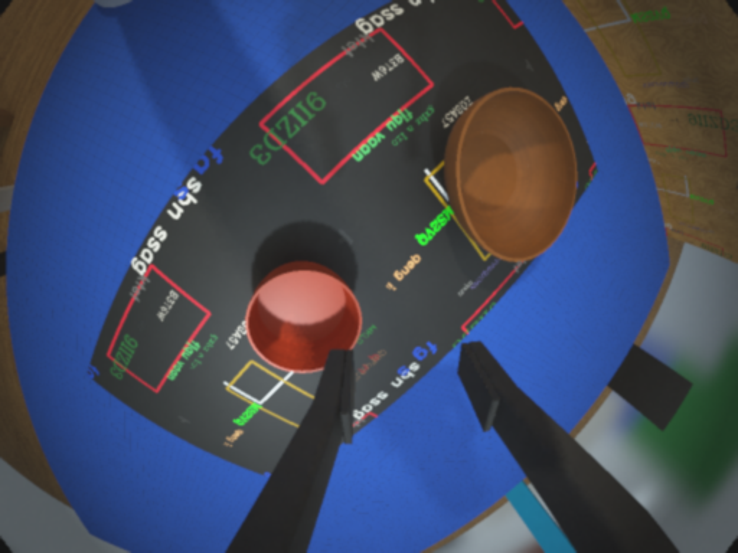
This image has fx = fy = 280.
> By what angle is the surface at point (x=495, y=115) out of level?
46°.
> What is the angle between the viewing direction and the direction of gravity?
25°.
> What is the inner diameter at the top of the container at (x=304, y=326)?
7.0 cm.
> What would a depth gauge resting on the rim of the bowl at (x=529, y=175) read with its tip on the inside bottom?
4.4 cm.
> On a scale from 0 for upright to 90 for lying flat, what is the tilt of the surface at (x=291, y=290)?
90°.
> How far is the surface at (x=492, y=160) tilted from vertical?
90°.
